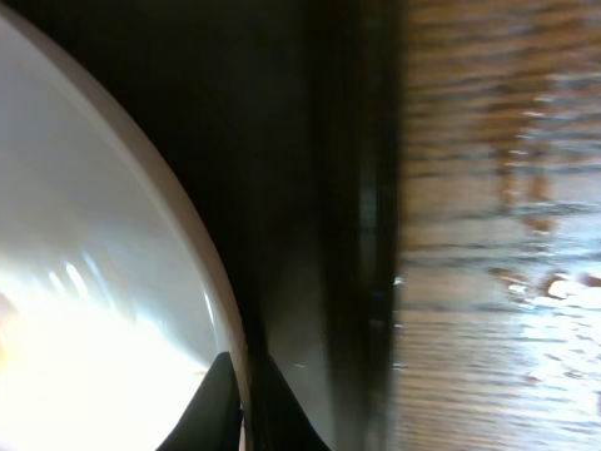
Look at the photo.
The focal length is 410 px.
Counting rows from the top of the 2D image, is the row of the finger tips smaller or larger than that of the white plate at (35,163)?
larger
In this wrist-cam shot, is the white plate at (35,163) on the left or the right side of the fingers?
left
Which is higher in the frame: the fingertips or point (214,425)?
the fingertips
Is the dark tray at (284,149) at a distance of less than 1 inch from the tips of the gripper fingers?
no
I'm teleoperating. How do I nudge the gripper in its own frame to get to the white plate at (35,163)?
2.0 inches left / 1.7 inches up / 0.9 inches forward
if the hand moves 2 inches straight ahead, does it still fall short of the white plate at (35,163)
no
